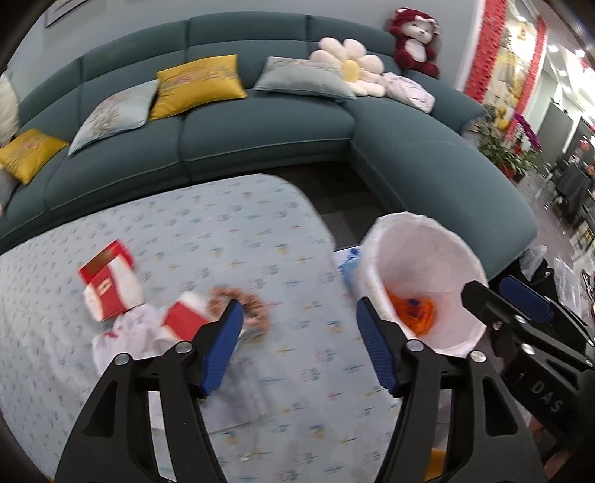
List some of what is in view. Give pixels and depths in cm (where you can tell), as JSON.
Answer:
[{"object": "red-and-white wrapper", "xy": [184, 320], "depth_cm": 21.6}, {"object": "scrunchie", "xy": [245, 307]}]

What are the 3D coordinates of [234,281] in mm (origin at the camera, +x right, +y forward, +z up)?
(-86, 299, -54)

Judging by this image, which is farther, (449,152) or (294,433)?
(449,152)

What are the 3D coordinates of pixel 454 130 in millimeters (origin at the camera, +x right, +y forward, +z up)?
(952, 1033, 678)

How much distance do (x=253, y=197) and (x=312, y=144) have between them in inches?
21.70

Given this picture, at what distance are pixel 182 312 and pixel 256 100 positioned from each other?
2.864ft

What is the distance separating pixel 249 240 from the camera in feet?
1.125

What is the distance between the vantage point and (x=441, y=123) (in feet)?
3.203

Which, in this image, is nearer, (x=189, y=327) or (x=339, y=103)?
(x=189, y=327)

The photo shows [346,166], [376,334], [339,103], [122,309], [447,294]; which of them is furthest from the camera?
[346,166]

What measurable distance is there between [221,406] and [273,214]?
0.975 feet

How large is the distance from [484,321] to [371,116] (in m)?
0.961

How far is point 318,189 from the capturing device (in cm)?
111.4

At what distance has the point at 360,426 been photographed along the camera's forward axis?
19.1 centimetres

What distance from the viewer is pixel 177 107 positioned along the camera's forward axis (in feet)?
2.407

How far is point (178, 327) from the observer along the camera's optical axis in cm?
20.5

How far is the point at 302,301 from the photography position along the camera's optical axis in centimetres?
28.9

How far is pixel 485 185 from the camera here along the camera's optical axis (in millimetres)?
607
